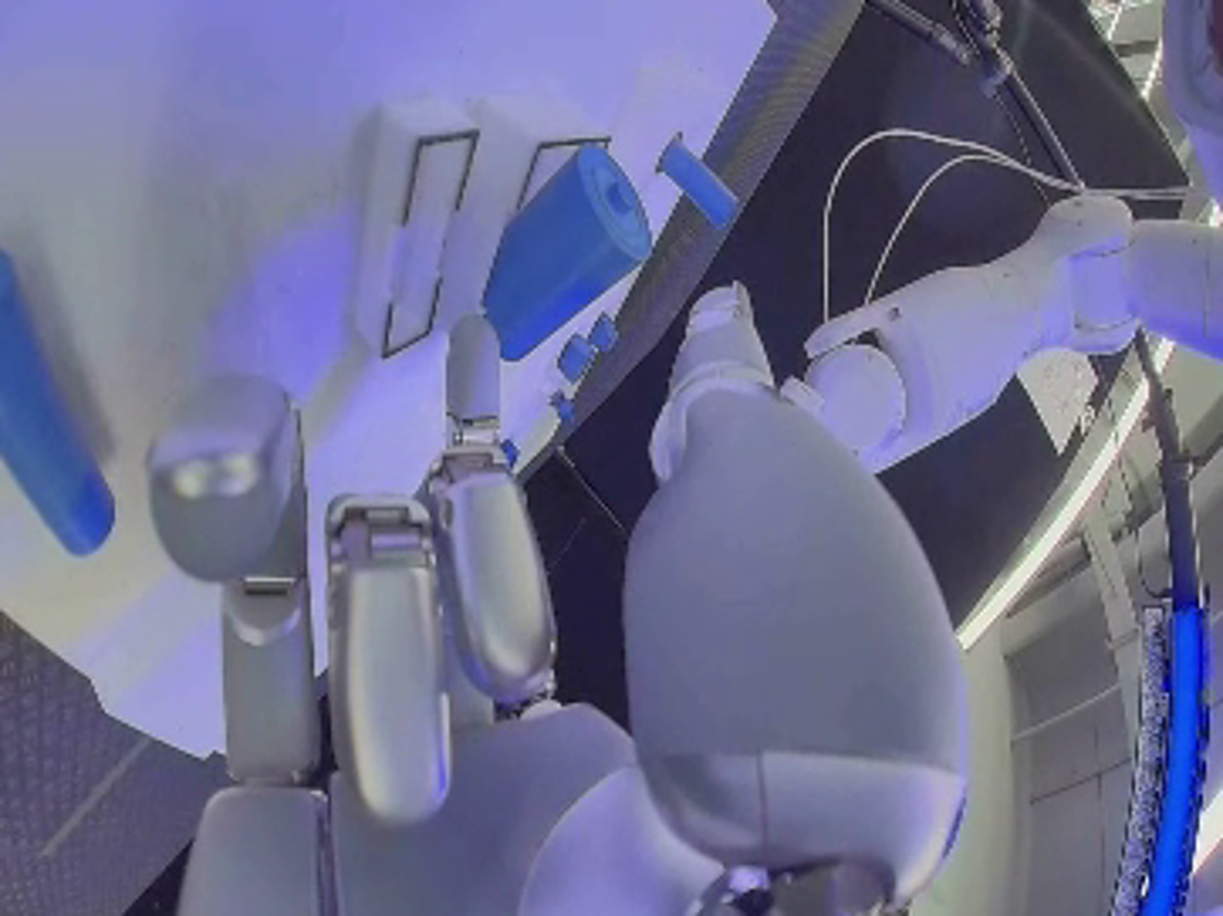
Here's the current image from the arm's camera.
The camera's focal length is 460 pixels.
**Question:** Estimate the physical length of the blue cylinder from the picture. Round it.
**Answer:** 5 centimeters

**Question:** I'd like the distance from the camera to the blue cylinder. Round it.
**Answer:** 11 centimeters

